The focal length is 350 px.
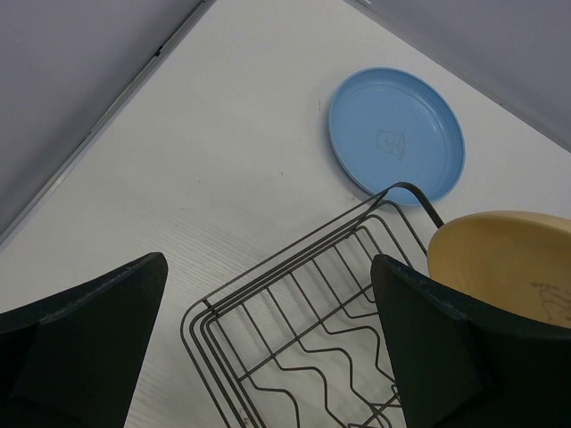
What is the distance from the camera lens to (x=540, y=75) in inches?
20.80

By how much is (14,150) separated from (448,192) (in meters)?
0.49

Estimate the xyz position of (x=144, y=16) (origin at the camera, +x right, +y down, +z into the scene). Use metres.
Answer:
(-0.163, -0.242, 0.411)

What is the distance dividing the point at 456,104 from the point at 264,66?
0.30 meters

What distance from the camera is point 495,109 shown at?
54.7 cm

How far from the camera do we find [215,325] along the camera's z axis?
35.7 cm

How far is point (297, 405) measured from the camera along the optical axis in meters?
0.35

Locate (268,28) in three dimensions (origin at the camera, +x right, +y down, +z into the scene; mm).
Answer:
(-19, -265, 479)

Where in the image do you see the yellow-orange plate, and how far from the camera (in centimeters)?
(508, 259), 24.6 centimeters

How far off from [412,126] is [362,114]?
7.6 cm

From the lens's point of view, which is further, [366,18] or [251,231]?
[366,18]

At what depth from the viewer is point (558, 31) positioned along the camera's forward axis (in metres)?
0.47

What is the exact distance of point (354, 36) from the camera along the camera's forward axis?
1.690 feet

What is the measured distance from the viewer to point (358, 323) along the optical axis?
39.4 cm

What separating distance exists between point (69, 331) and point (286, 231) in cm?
32.7

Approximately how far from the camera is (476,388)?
2.80 inches

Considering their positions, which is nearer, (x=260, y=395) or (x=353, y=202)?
(x=260, y=395)

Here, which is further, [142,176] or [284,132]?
[284,132]
